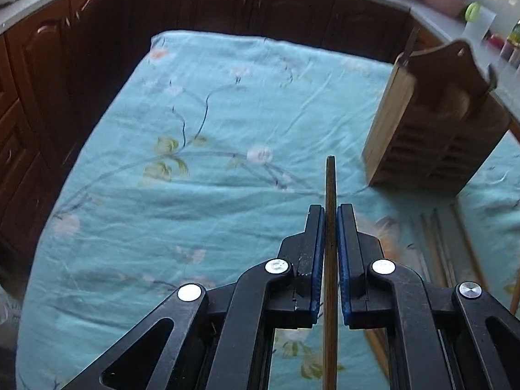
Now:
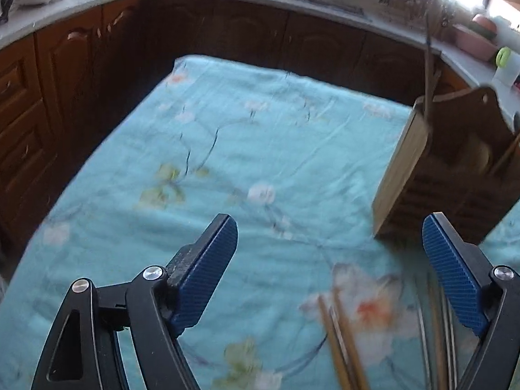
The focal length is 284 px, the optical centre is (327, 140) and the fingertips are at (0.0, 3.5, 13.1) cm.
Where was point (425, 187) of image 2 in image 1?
[413, 135]
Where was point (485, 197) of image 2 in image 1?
[466, 142]
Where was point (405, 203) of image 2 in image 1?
[395, 150]
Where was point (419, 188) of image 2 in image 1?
[407, 136]
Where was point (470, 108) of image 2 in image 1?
[447, 61]
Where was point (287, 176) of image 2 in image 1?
[280, 135]
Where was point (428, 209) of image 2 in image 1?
[417, 156]
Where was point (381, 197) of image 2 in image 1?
[371, 147]
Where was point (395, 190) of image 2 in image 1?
[385, 139]
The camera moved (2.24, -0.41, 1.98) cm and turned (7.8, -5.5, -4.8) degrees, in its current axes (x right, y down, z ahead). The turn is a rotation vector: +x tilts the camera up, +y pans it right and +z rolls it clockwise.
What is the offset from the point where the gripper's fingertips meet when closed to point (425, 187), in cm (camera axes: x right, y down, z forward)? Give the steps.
Match in image 1: (413, 135)
Lens distortion: too large to triangulate
Depth by eye ≈ 25.3 cm
Right of the camera ≈ 9.2 cm
Down from the camera ≈ 4.4 cm
Offset = (right, down, depth) - fingertips = (9.2, 4.4, 25.3) - (0.0, 3.5, 13.1) = (9.2, 0.9, 12.2) cm
Between the fingers? no
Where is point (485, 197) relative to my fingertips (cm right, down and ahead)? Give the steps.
Match in image 1: (466, 142)
Lens distortion: too large to triangulate
Depth by eye ≈ 25.5 cm
Right of the camera ≈ 16.2 cm
Down from the camera ≈ 5.8 cm
Offset = (right, down, depth) - fingertips = (16.2, 5.8, 25.5) - (0.0, 3.5, 13.1) = (16.2, 2.3, 12.4) cm
Between the fingers? no
